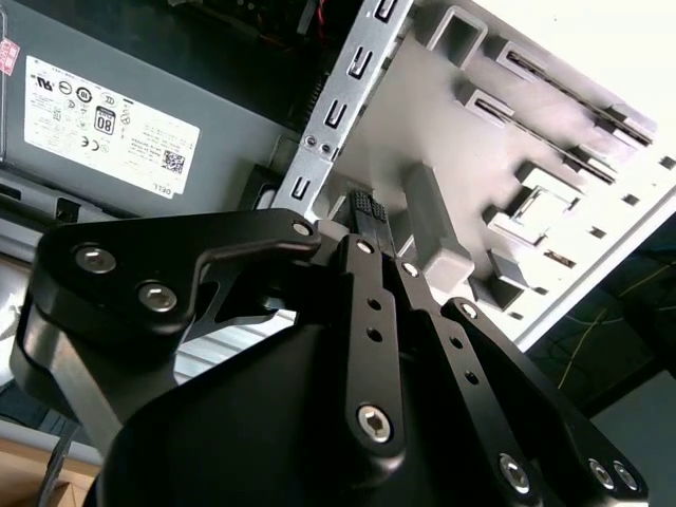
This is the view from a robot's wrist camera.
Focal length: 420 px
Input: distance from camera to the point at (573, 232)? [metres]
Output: 0.398 metres.
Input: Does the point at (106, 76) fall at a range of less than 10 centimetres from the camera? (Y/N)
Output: N.
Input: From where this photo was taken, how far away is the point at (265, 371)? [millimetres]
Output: 73 millimetres.
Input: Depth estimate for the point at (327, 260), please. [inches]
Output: 4.7 inches.
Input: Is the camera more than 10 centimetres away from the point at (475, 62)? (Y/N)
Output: Y.
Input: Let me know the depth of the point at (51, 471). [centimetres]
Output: 53.6 centimetres.
